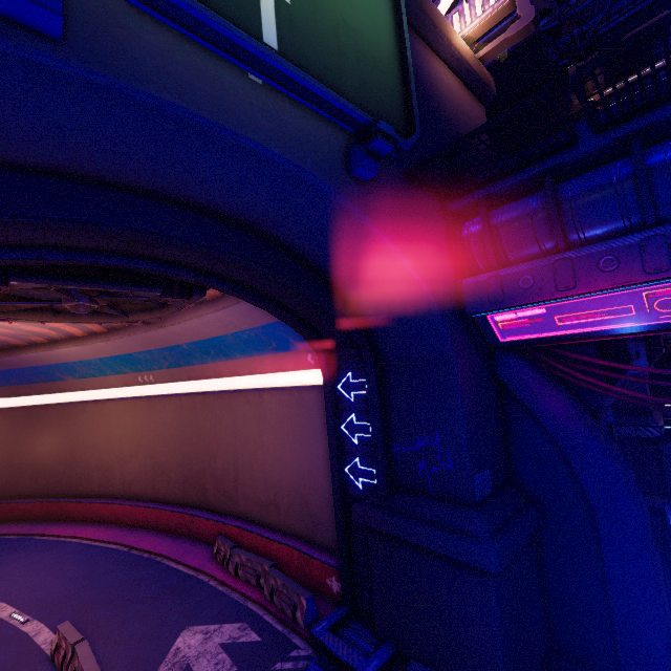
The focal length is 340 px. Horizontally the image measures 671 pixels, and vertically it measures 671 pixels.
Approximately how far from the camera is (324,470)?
43.4ft

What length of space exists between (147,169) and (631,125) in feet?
29.9

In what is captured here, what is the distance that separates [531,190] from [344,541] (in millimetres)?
12077

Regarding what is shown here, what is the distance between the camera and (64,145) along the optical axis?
4.98 m

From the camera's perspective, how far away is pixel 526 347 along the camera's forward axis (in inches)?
359

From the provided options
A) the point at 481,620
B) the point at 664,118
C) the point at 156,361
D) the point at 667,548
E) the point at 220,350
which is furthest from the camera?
the point at 156,361

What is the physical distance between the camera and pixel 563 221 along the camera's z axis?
7.65 metres

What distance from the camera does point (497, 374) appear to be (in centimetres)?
1004

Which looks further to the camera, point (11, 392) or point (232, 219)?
point (11, 392)

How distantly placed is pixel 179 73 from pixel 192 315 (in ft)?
34.4

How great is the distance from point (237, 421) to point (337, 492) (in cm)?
754

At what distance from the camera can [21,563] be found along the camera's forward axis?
17.2m

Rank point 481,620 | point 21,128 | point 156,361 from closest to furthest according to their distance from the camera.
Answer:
point 21,128 → point 481,620 → point 156,361

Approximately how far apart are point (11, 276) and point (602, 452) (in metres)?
14.2

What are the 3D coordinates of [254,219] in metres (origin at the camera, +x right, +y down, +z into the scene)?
(-1.85, -2.64, 7.65)

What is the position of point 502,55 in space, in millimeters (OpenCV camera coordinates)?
(7414, -12435, 14875)

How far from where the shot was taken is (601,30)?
1683 centimetres

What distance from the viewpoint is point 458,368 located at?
344 inches

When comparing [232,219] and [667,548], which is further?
[667,548]

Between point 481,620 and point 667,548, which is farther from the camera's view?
point 667,548

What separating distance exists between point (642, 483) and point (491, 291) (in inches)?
724

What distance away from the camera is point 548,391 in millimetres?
9211

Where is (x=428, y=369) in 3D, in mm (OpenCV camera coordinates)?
(2580, 947, 9328)
